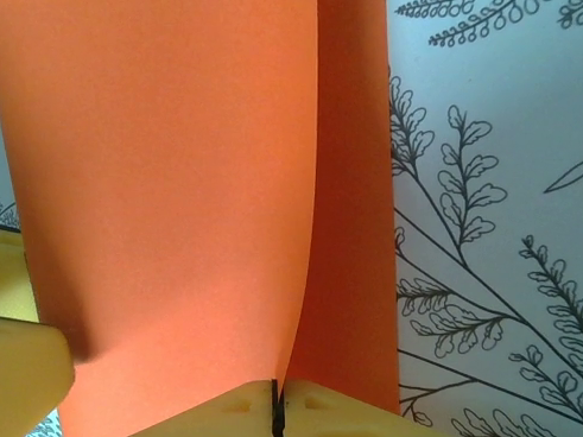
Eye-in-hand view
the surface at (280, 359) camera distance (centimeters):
10.1
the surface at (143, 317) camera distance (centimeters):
11.4
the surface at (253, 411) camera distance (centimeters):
7.5
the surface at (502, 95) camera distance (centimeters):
7.3
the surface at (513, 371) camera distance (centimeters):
7.9
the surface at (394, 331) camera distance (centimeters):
9.1
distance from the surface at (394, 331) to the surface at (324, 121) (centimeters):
4.3
